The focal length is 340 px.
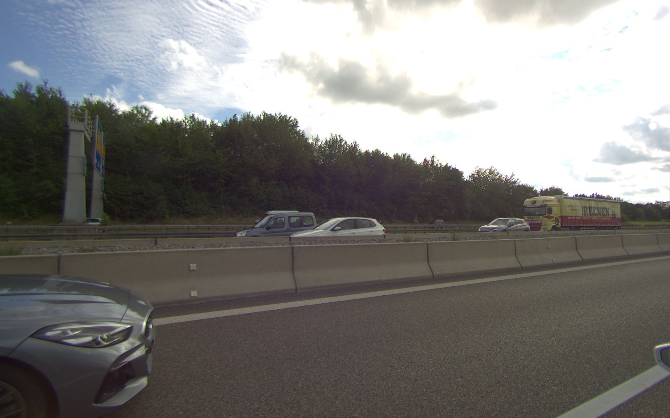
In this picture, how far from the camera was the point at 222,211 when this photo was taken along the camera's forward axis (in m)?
46.2

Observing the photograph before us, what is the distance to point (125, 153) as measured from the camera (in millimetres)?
45077

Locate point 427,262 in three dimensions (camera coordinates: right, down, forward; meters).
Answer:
(2.16, 1.18, 8.26)

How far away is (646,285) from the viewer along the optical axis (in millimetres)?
7404

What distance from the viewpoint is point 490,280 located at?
7.57m

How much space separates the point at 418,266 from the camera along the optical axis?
8.06 m

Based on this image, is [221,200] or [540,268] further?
[221,200]

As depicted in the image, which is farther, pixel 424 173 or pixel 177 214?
pixel 424 173

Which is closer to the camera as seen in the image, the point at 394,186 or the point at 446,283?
the point at 446,283

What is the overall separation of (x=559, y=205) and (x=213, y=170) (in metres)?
42.8

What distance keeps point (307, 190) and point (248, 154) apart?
1036cm

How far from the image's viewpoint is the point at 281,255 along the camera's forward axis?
21.1 ft

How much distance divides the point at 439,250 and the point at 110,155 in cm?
4894

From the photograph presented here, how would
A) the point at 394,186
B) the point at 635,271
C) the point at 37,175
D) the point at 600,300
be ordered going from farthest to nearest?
the point at 394,186, the point at 37,175, the point at 635,271, the point at 600,300

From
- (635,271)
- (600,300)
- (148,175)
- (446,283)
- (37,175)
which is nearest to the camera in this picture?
(600,300)

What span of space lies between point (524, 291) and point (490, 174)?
78465 mm

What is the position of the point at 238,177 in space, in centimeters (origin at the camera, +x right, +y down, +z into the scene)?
(-1416, -474, 4930)

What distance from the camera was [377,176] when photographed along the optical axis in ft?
208

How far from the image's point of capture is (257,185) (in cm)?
5056

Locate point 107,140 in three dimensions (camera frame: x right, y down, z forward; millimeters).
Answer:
(-28720, -8563, 42856)

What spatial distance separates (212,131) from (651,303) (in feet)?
181

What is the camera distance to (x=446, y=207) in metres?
69.4

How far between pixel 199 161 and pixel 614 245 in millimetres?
44599
